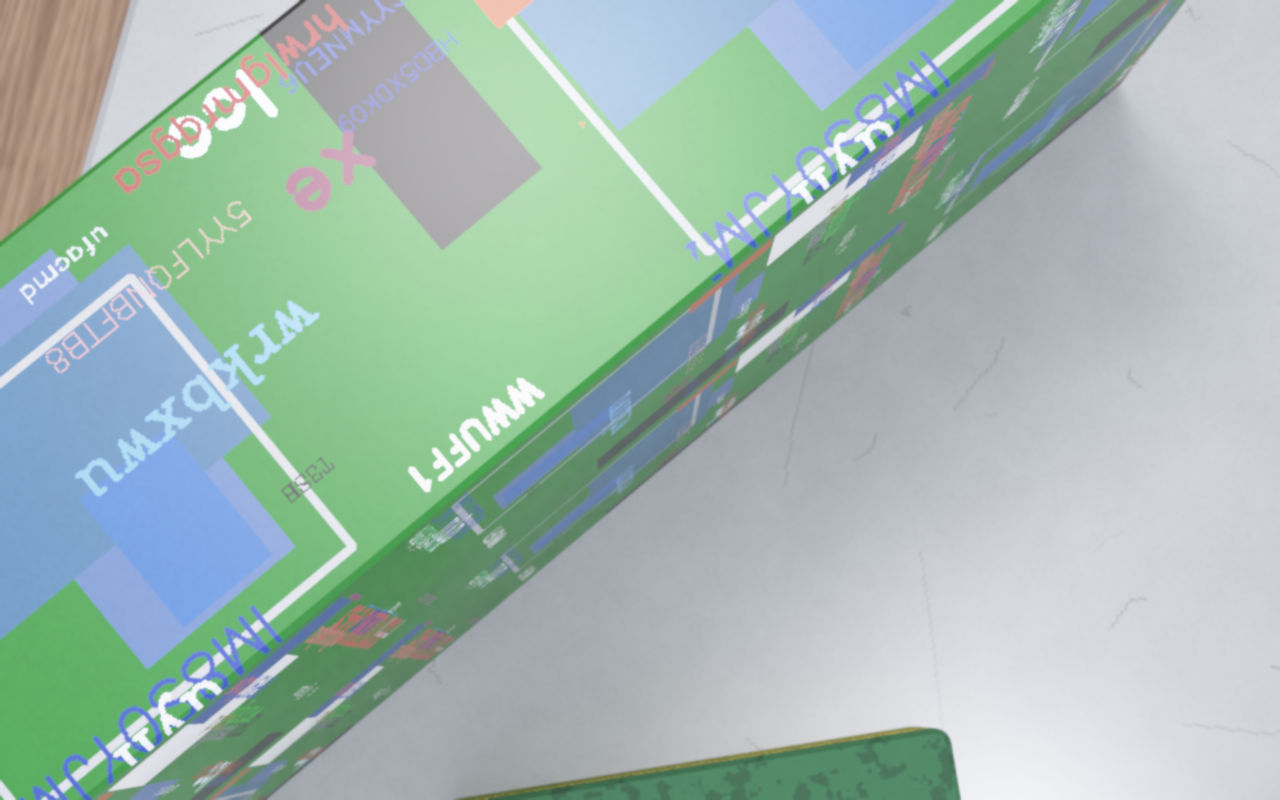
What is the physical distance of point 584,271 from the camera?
0.283m

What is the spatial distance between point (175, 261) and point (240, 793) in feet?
0.507

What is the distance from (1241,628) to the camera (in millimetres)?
471

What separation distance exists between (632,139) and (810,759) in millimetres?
178

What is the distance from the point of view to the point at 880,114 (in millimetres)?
285

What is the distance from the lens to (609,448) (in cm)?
36.4

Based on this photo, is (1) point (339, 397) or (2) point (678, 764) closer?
(1) point (339, 397)

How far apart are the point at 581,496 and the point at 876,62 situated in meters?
0.131

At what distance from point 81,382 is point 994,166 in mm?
202

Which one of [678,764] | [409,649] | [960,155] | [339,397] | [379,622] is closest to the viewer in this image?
[339,397]

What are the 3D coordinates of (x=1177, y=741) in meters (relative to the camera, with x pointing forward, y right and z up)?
(0.468, 0.104, -0.066)

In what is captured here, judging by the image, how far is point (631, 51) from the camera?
0.939 feet

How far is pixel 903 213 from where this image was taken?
1.256 feet

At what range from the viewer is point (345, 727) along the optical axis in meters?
0.455

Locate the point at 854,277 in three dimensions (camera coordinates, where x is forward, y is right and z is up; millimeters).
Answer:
(419, 37, 21)

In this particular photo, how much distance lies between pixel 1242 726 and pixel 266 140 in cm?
26.2

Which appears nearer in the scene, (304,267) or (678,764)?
(304,267)

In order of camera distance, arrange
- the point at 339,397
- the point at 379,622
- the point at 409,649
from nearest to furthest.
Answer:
the point at 339,397 < the point at 379,622 < the point at 409,649

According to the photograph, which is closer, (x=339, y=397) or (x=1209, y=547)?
(x=339, y=397)

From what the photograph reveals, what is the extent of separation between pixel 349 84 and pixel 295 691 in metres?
0.094

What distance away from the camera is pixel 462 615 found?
43.0 centimetres

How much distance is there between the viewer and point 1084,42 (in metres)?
0.358

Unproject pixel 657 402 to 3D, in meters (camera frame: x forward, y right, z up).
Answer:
(0.357, 0.003, 0.000)
